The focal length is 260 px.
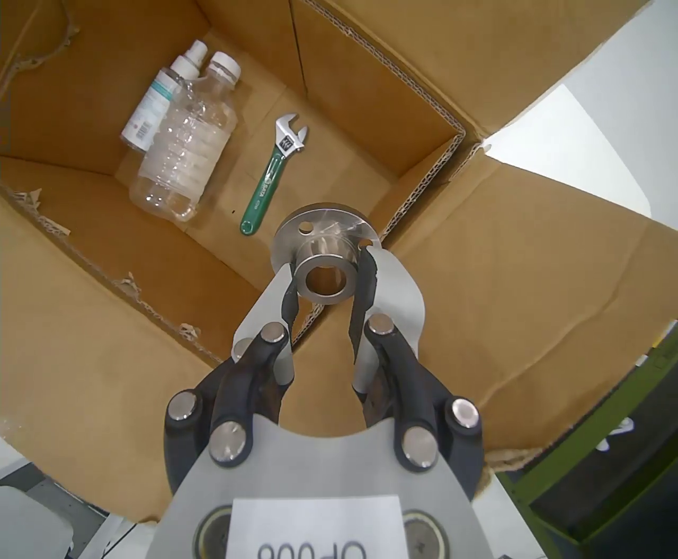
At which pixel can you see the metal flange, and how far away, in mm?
(319, 227), 128 mm

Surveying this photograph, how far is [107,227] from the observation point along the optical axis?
0.726 feet

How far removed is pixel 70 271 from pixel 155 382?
99 millimetres

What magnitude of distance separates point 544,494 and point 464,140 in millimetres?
983

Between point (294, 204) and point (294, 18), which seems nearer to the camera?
point (294, 18)

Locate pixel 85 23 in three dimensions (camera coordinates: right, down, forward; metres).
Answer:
(-0.196, -0.196, 0.172)

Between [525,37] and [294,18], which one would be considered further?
[294,18]

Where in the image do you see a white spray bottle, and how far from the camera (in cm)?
(151, 106), 25.6 cm

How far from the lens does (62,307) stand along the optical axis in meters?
0.16

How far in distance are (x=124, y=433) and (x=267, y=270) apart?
8.13 inches

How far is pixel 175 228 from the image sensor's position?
310 mm

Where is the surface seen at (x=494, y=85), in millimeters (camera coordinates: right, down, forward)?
(87, -96, 125)

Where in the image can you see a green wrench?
(270,174)

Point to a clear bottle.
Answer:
(185, 159)

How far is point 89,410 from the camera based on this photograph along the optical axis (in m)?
0.16

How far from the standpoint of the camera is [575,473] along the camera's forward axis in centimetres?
60.1

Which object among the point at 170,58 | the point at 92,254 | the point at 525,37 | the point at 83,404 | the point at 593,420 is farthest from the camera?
the point at 593,420

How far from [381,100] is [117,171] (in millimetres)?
326

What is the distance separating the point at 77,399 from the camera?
6.10 inches

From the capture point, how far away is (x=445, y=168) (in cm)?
16.4

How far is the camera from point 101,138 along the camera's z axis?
25.8cm
